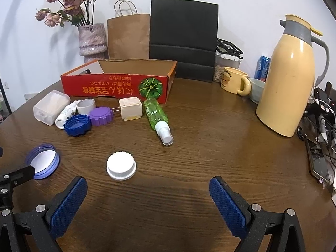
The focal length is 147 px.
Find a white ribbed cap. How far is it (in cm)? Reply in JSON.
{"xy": [121, 166], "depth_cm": 18.3}
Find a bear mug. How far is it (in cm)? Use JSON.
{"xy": [234, 80], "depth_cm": 41.2}
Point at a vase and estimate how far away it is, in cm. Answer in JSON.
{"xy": [92, 39], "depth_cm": 49.8}
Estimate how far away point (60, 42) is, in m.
0.620
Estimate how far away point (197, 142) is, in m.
0.244
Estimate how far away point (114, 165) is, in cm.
18.3
